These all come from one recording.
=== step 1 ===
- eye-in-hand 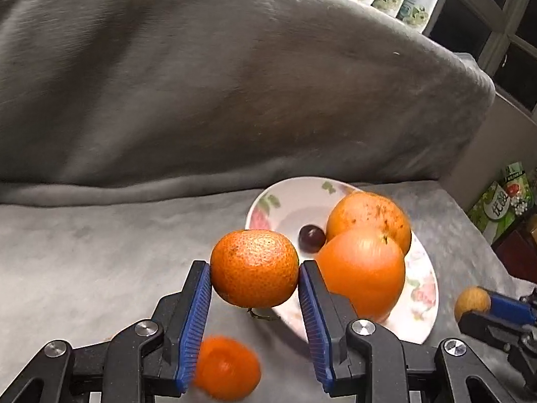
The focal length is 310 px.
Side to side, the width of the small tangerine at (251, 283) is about 3.4 cm.
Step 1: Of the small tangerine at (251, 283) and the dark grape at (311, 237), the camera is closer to the small tangerine.
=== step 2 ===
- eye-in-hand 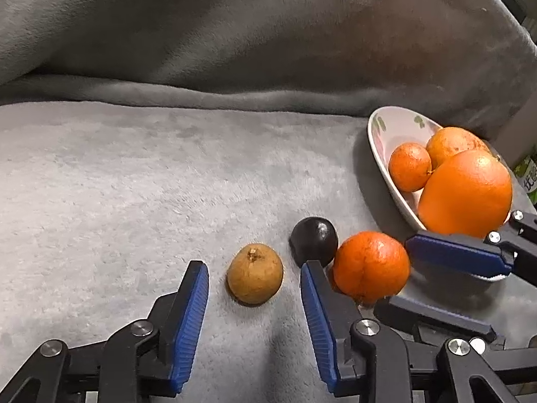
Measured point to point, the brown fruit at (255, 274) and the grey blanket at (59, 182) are 11.1 cm apart.
